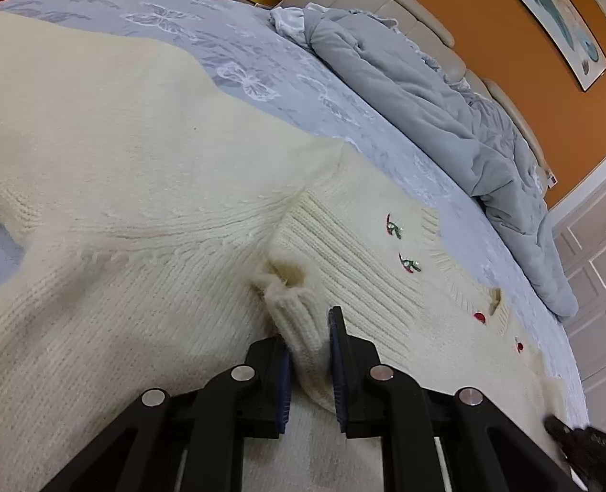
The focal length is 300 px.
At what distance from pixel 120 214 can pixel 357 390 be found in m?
0.099

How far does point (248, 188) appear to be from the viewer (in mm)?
151

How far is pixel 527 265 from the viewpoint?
0.696 m

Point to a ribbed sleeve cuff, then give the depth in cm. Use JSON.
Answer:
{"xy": [299, 313], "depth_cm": 9.9}

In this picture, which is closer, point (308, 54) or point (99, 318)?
point (99, 318)

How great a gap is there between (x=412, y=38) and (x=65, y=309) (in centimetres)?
153.2

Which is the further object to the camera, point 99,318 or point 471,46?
point 471,46

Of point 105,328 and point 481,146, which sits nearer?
point 105,328

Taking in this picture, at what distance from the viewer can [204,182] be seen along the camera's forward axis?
0.436 feet

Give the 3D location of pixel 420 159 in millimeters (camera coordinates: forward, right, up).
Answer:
(551, 239, 175)

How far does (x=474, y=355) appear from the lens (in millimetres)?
193

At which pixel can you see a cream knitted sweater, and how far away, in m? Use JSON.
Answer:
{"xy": [119, 170], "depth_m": 0.103}

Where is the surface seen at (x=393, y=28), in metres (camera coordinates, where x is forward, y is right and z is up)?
(0.884, 0.348, 0.850)

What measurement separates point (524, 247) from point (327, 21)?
81.4cm

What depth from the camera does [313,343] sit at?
0.095 metres

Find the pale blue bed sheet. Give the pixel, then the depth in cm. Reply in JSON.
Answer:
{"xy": [224, 46], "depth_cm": 28.1}

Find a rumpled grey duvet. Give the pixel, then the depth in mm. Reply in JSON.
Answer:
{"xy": [429, 89], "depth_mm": 737}

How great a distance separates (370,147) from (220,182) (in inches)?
10.55

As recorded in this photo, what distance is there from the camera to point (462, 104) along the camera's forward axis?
3.109ft

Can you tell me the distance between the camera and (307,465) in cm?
8.3

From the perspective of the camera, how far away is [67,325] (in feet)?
0.212
